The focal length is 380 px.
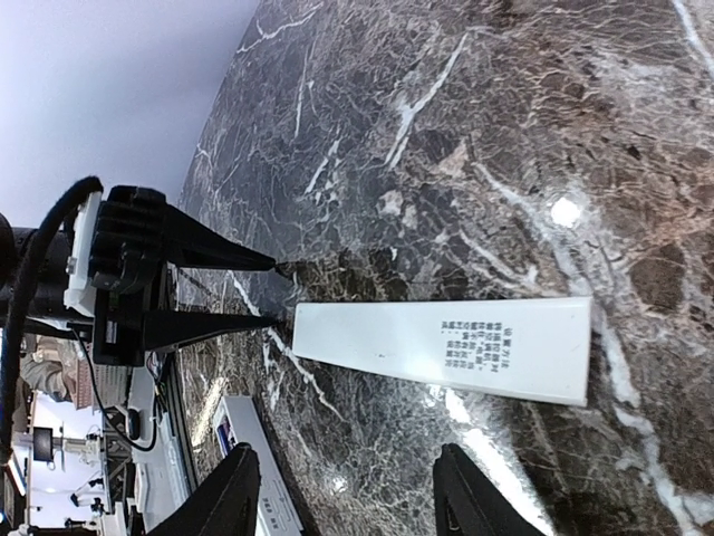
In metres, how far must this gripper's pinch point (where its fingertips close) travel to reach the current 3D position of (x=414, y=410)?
0.046

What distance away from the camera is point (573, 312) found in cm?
9.0

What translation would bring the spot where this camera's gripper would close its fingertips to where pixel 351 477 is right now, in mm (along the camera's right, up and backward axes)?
(2, -40, -59)

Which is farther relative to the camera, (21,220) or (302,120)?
(21,220)

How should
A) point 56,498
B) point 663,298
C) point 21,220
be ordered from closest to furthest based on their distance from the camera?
1. point 663,298
2. point 21,220
3. point 56,498

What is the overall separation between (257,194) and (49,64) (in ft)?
1.603

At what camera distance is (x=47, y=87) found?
1.419ft

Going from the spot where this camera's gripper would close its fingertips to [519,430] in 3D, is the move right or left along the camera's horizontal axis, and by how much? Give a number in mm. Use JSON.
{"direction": "right", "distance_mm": 51}

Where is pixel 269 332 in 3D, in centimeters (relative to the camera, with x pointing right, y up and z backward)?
(-4.9, -4.0, -23.7)

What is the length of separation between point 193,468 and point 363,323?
1.025 ft

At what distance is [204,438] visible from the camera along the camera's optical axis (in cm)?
32.2

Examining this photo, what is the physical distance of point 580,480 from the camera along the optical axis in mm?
79

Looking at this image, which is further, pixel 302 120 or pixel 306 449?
pixel 302 120

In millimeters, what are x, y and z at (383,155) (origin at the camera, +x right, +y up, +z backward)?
(17, 53, -172)

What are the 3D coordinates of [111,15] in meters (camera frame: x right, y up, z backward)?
(-0.356, 0.384, -0.414)

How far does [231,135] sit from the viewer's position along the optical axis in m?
0.401

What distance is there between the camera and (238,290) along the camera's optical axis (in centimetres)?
29.4

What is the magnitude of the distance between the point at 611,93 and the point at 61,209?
7.03 inches

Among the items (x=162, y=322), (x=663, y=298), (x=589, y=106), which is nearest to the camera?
(x=663, y=298)

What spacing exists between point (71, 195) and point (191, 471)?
0.351m

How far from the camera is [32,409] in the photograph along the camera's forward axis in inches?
97.57

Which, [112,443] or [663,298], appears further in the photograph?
[112,443]

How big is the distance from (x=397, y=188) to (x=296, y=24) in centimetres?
25.8

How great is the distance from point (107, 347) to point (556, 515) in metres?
0.207

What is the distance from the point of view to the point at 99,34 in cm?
42.3

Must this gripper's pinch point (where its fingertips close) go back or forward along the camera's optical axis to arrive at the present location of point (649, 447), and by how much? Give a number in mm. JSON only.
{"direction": "back", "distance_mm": 27}

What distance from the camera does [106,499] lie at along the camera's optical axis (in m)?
2.531
